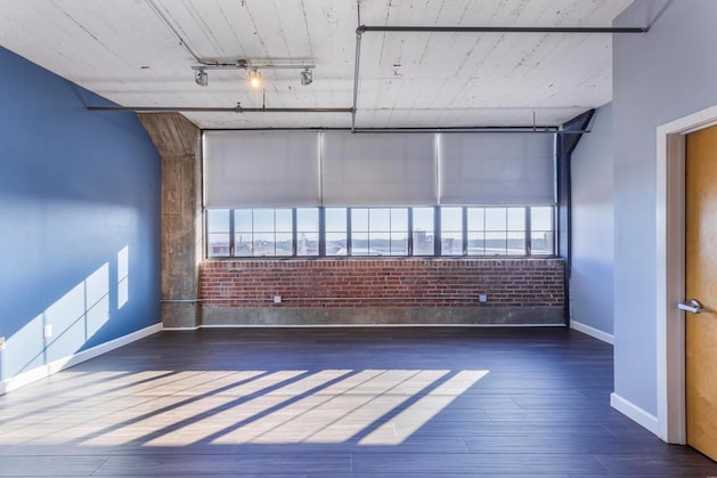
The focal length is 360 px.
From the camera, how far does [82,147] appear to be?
12.7ft

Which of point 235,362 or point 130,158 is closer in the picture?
point 235,362

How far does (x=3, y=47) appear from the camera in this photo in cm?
303

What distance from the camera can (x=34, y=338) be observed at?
331cm

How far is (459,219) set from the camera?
551 centimetres

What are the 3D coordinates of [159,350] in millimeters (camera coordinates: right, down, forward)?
(-2343, 1311, 4202)

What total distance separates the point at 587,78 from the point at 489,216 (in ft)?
7.33

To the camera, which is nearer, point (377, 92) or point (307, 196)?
point (377, 92)

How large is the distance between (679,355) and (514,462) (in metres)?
1.27

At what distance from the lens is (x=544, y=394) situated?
3.01 metres

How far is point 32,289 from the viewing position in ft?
10.8

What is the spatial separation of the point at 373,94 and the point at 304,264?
2.59 metres

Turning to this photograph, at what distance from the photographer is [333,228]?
551cm

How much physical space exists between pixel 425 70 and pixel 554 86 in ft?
5.06

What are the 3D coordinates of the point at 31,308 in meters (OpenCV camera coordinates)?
(-3.01, 0.64, 3.28)

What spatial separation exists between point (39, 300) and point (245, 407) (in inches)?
91.3

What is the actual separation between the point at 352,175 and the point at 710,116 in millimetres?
3918

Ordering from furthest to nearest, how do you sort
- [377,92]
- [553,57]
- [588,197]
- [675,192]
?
[588,197]
[377,92]
[553,57]
[675,192]

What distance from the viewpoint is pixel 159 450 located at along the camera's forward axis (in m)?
2.24

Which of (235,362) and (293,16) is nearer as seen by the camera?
(293,16)

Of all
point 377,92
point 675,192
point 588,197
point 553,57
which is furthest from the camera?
point 588,197

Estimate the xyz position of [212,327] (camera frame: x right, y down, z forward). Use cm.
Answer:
(-215, 131, 529)

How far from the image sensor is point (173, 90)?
3959 millimetres
